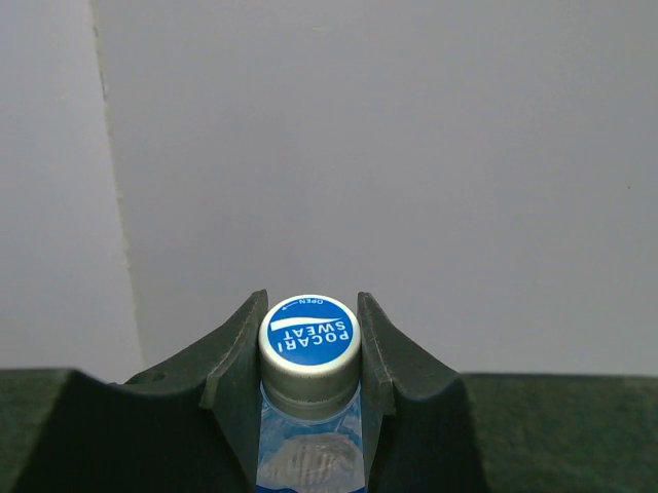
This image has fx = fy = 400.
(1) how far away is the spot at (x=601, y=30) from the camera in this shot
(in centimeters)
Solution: 25.9 cm
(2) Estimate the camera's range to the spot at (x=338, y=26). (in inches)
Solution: 11.7 in
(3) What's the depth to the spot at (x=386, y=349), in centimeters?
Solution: 9.2 cm
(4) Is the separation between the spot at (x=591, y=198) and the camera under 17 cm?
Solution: no
